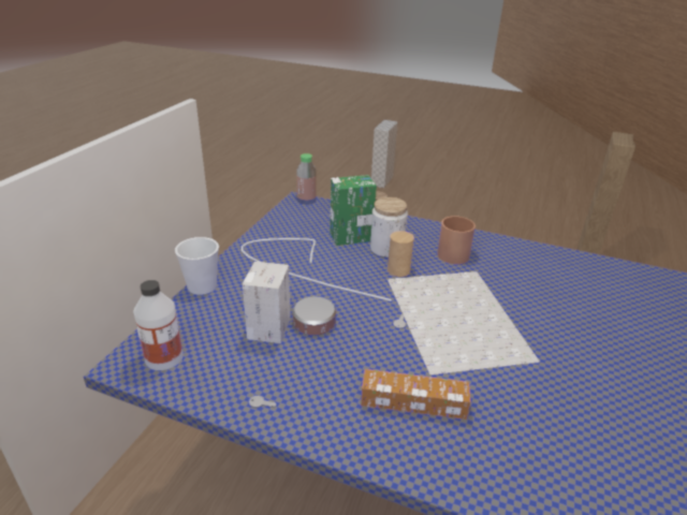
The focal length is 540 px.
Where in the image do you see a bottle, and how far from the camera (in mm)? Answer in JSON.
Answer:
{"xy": [158, 327], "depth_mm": 894}

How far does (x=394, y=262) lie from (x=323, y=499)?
743 mm

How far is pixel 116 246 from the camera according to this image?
1372mm

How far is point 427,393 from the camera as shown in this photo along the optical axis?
860 mm

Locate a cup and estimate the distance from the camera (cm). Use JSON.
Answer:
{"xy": [199, 268], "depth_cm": 108.7}

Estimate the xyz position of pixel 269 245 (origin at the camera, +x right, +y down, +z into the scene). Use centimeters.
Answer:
(-17.8, -3.0, 130.6)

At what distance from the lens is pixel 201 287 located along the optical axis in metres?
1.12

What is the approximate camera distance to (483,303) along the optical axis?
1134mm

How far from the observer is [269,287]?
94.3 cm

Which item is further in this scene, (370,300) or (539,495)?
(370,300)

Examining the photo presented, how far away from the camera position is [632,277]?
48.55 inches

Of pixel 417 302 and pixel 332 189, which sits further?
pixel 332 189

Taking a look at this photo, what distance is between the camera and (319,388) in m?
0.92

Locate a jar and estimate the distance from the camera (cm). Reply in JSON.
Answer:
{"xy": [386, 223], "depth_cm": 121.9}

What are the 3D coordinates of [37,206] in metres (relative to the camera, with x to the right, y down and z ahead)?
(-0.639, -0.106, 1.123)

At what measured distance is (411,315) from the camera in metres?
1.09

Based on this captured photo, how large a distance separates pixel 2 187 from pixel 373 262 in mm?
773

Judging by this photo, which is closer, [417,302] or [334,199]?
[417,302]

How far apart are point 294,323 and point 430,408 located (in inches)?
12.35

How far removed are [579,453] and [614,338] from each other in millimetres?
318
